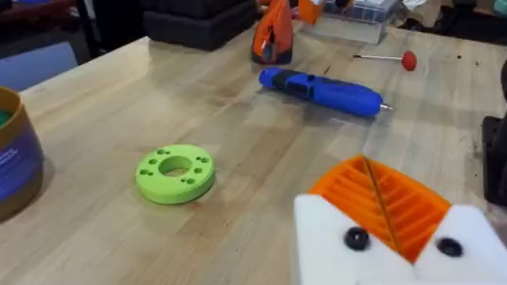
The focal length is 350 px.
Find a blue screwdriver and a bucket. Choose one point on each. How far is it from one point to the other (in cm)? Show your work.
Blue screwdriver: pixel (351, 98), depth: about 52.7 cm
Bucket: pixel (7, 152), depth: about 33.3 cm
Difference in the image plane: about 37.5 cm
Depth difference = 52.7 - 33.3 = 19.4 cm
Straight-line distance = sqrt(difference in the image plane^2 + depth difference^2) = sqrt(37.5^2 + 19.4^2) = 42.2 cm
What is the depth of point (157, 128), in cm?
50.4
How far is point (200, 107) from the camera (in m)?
0.556
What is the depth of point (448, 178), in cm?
44.2
